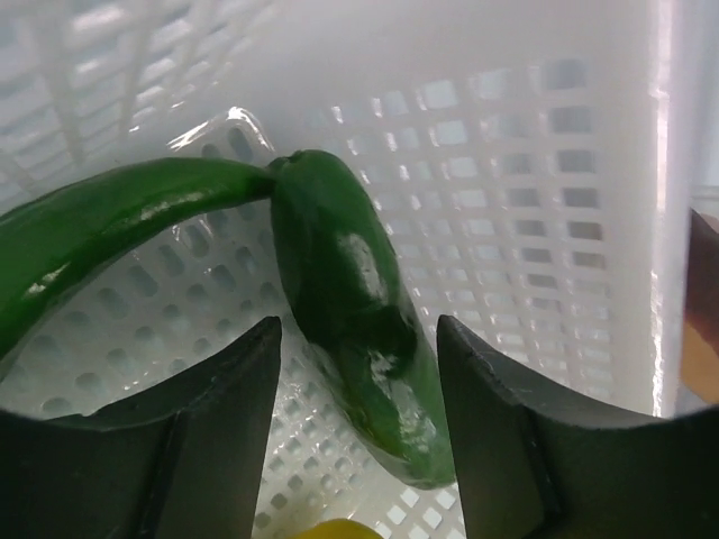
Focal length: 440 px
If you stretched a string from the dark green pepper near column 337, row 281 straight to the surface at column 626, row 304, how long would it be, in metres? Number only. 0.077
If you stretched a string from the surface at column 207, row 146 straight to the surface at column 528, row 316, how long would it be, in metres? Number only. 0.109
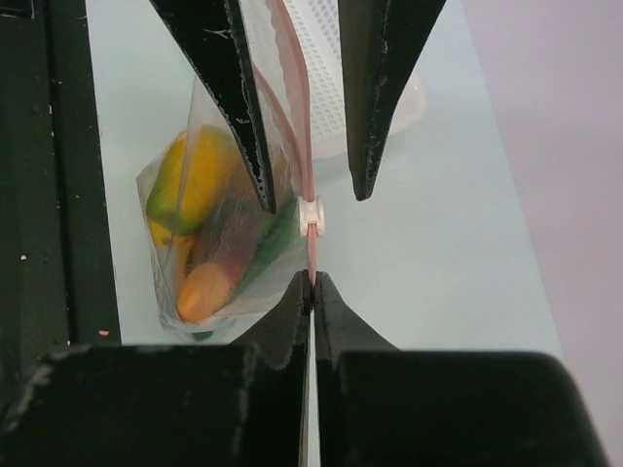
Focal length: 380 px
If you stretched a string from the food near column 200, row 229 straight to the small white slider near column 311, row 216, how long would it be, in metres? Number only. 0.187
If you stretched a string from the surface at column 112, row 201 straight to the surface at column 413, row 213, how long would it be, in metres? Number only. 0.415
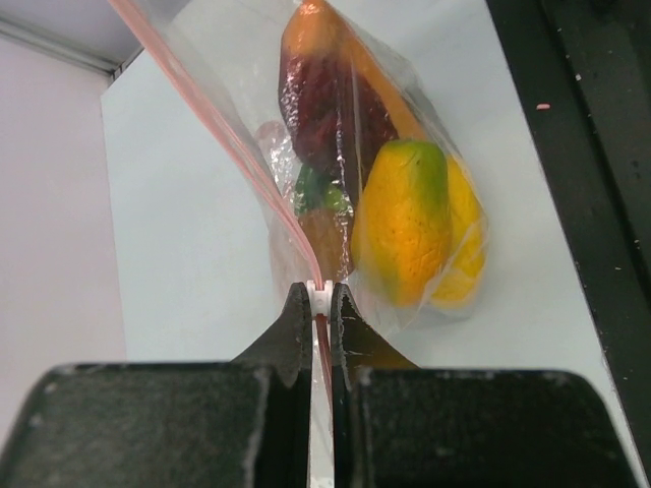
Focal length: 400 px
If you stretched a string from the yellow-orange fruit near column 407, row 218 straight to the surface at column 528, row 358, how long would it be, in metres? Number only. 0.184
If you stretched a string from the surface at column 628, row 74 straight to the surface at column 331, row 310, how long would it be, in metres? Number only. 0.316
